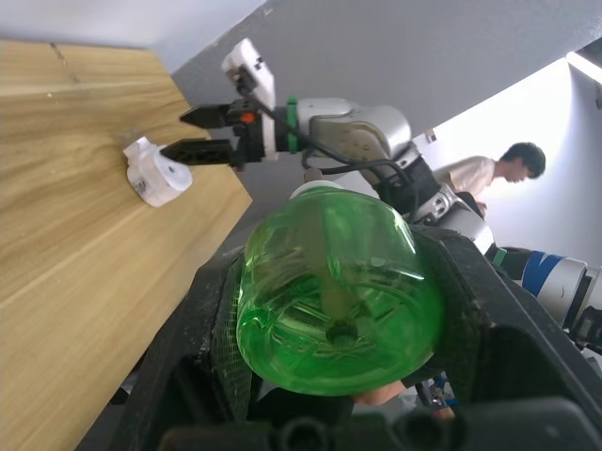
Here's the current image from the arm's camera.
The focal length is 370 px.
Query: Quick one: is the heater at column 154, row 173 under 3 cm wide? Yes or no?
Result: no
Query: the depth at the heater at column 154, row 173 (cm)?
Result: about 37.0 cm
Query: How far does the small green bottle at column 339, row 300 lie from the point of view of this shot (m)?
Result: about 0.074 m
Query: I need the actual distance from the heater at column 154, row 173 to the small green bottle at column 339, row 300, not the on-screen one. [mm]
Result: about 340 mm
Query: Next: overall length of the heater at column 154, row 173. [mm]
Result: about 73 mm
